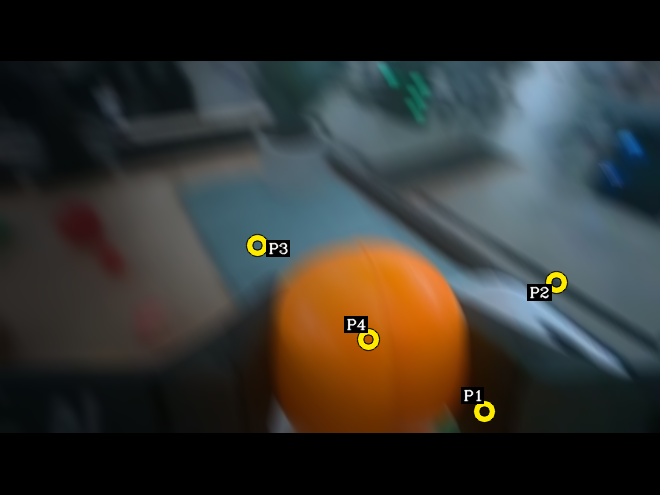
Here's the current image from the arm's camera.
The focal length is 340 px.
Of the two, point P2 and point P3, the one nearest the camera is point P3.
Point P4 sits 7.5 centimeters from the camera.
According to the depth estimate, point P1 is 7.2 centimeters from the camera.
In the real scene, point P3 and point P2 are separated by 173.0 centimeters, point to point.
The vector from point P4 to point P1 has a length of 2.9 centimeters.
